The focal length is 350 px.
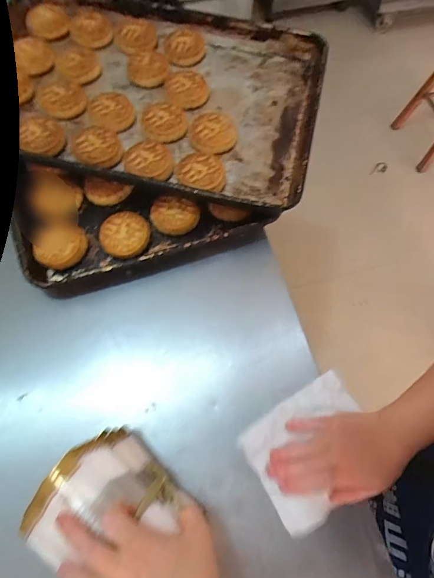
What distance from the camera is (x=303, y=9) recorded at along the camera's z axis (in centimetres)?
200.7

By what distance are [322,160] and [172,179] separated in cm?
128.6

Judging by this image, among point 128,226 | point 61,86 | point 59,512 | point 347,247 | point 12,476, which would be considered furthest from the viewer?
point 347,247

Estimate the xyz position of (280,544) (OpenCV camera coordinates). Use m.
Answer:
(0.079, 0.316, 0.436)

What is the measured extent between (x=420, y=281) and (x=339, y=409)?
1.238 metres

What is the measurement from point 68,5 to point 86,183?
1.476 ft

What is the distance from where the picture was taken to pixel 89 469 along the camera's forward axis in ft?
1.247

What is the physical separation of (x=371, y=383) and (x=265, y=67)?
1045 millimetres

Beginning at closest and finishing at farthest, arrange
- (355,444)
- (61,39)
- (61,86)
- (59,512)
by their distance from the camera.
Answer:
(59,512) < (355,444) < (61,86) < (61,39)

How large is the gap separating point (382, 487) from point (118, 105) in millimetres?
680

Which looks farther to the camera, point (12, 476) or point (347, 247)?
point (347, 247)

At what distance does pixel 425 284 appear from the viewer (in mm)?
1460

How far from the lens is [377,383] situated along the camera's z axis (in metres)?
1.239

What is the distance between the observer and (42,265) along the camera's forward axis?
539 mm

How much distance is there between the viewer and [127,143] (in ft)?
1.988

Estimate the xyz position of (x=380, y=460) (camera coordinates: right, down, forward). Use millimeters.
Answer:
(193, 203, 418)

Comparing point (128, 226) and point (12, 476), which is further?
point (12, 476)

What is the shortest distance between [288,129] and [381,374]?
966 mm

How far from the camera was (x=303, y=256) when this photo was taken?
1.432 metres

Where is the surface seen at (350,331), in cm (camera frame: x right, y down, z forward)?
(49.9, 15.8, 132.2)

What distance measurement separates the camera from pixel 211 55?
2.284 feet

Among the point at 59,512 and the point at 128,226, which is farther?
the point at 128,226

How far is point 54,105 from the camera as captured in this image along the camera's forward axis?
23.51 inches
